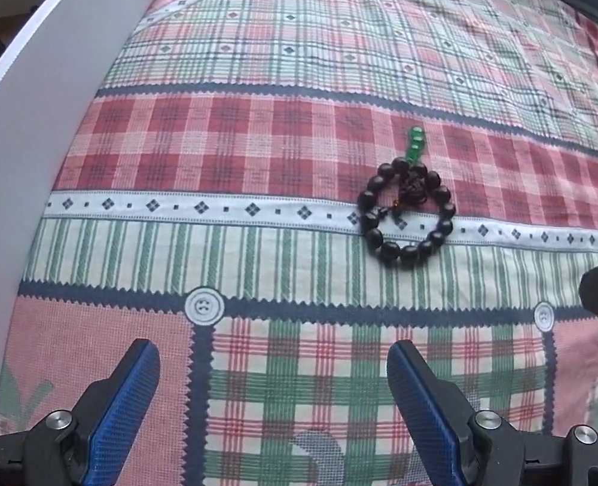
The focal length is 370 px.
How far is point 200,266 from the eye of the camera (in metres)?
0.214

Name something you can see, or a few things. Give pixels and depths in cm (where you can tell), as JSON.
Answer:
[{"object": "black bead bracelet", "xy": [406, 217]}, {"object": "patchwork quilt", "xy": [333, 31], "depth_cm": 29.6}]

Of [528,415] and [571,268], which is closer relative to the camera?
[528,415]

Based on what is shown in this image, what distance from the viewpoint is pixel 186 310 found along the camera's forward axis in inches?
8.07

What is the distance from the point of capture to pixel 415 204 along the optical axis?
0.244 m

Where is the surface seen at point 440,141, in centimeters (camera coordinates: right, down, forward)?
(11.1, -7.8, 26.6)

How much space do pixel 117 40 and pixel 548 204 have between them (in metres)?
0.392

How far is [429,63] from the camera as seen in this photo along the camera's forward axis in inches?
11.64

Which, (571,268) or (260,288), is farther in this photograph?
(571,268)

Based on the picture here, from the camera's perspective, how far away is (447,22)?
327 mm

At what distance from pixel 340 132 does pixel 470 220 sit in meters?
0.113

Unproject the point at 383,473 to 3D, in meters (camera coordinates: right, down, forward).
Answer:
(0.053, 0.136, 0.185)

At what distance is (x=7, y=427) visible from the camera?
16.3 centimetres

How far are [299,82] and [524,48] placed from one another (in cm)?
29.4

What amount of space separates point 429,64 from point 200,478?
14.34 inches

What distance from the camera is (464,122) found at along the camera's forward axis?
27.7 centimetres

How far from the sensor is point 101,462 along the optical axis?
0.204ft
